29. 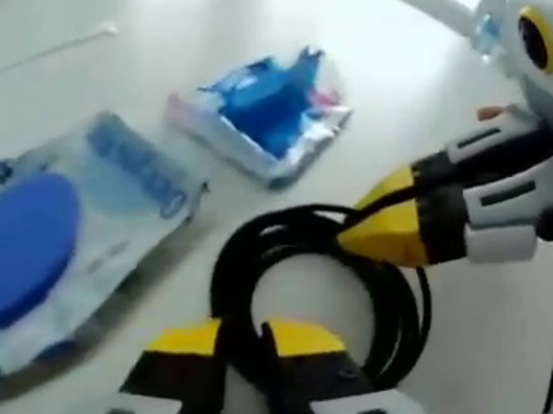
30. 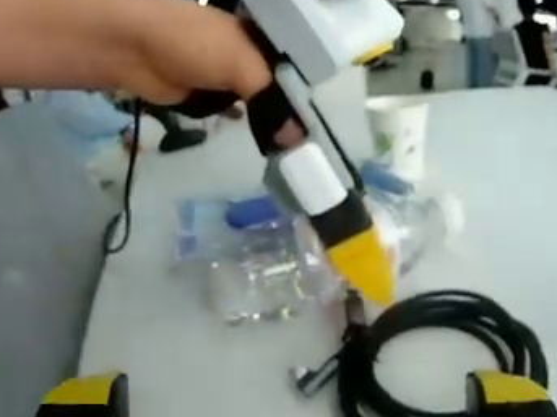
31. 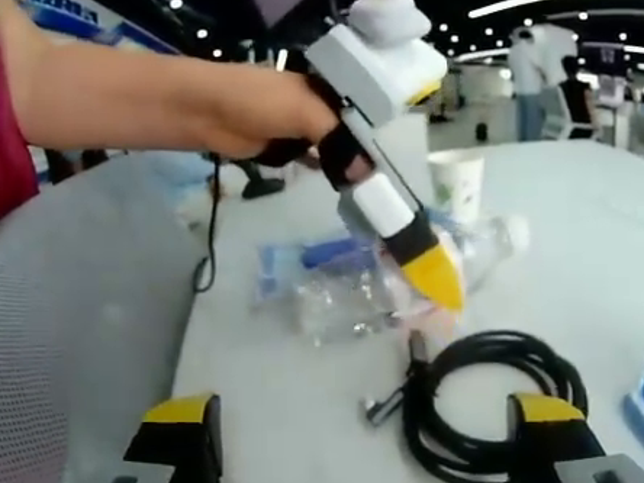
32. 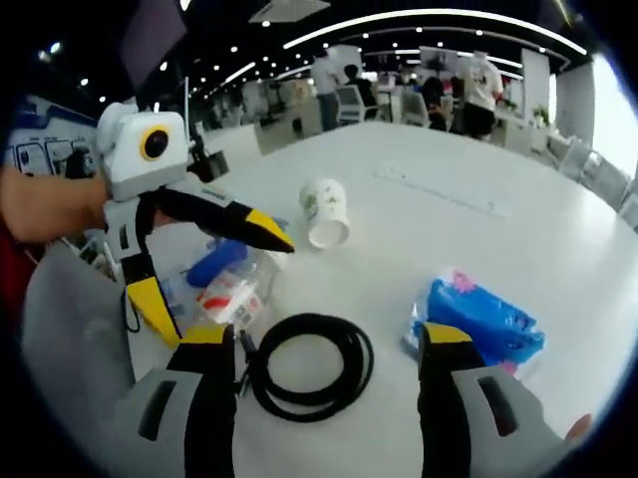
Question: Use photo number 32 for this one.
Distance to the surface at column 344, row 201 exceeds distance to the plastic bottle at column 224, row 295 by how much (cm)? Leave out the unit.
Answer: 11.5

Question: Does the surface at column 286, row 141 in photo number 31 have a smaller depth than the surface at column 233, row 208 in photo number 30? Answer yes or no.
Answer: Yes

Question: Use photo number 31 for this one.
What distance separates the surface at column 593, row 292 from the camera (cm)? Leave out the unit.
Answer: 18.6

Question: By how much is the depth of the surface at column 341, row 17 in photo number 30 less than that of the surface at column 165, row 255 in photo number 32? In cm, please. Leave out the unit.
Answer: 18.6

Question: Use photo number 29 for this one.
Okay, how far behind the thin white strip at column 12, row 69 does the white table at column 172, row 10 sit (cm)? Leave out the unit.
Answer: 16.1

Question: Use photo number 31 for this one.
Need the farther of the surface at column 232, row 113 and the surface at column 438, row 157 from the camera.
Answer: surface at column 438, row 157

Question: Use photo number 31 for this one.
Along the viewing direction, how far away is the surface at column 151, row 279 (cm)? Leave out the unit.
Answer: 28.2

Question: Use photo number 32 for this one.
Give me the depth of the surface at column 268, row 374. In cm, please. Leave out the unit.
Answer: 15.5

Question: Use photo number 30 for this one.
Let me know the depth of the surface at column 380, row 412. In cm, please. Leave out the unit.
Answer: 13.1

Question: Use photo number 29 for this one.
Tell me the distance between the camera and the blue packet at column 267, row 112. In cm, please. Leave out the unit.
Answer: 20.1

